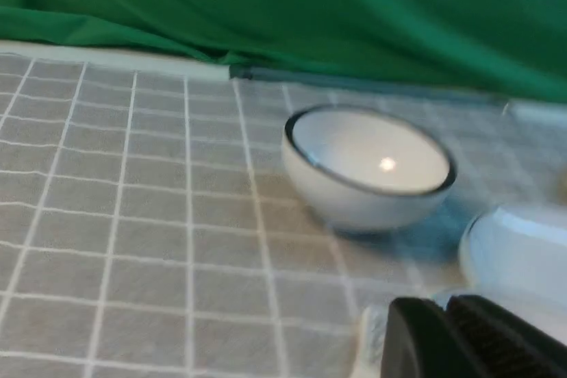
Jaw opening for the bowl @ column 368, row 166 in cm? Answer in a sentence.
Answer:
From the image, the width of the bowl @ column 368, row 166 is estimated at 10.3 cm.
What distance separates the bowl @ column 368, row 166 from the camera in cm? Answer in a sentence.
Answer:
In this image, the depth of the bowl @ column 368, row 166 is roughly 42.8 cm.
